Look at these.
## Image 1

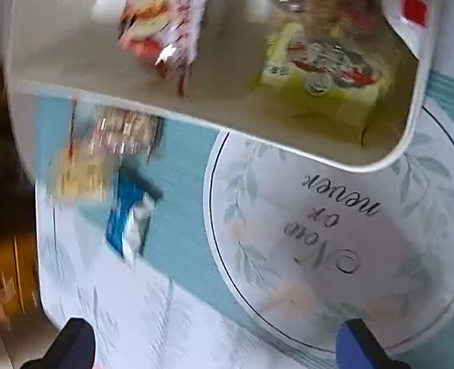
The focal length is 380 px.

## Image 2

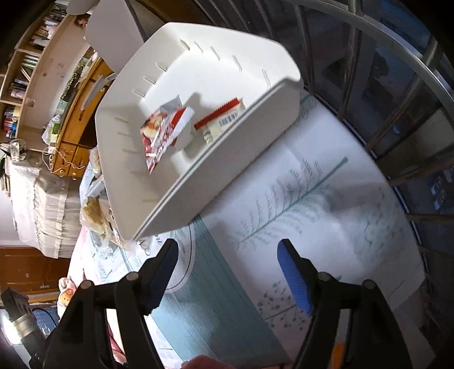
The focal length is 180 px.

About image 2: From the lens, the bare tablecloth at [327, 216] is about 16.0 cm away.
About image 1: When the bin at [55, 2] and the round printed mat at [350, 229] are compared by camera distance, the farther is the bin.
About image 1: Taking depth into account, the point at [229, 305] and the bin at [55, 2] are 31.4 cm apart.
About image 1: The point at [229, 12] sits 24.0 cm from the camera.
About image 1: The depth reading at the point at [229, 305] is 30.4 cm.
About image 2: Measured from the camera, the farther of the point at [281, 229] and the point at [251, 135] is the point at [281, 229].
